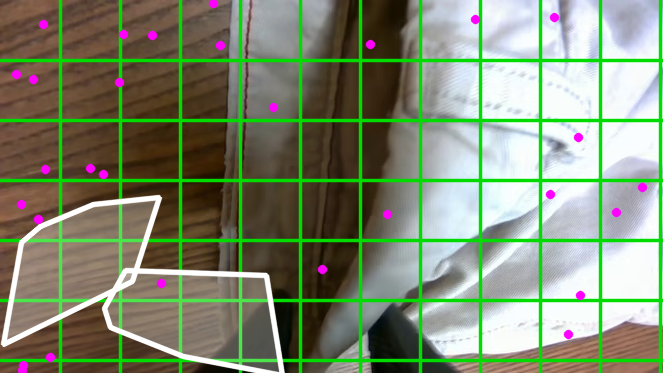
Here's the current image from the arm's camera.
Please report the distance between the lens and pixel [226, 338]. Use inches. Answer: 5.5 in
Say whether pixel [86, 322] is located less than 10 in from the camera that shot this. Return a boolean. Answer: True
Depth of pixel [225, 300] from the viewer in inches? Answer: 5.3 in
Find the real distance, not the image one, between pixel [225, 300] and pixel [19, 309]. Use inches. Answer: 2.9 in
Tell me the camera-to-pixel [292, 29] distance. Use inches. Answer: 4.5 in
